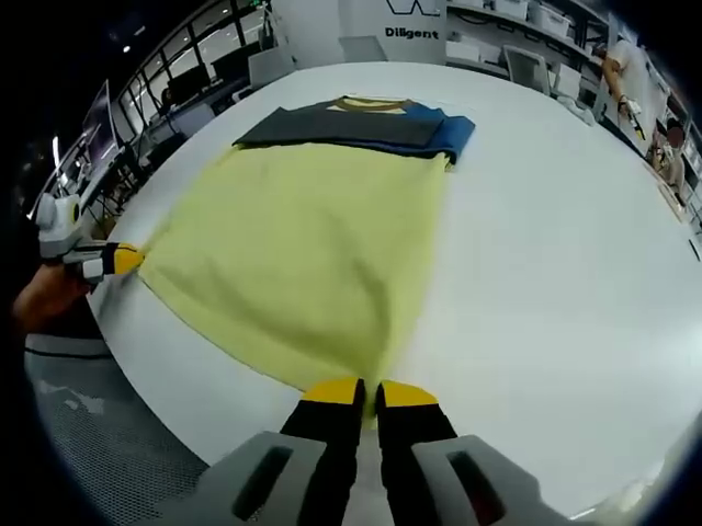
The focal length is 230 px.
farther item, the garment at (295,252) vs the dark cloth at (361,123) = dark cloth
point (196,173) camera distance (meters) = 0.280
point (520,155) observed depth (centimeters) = 22.5
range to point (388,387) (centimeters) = 9.8
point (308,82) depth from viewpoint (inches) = 19.9
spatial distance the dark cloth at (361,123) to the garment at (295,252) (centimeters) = 22.4
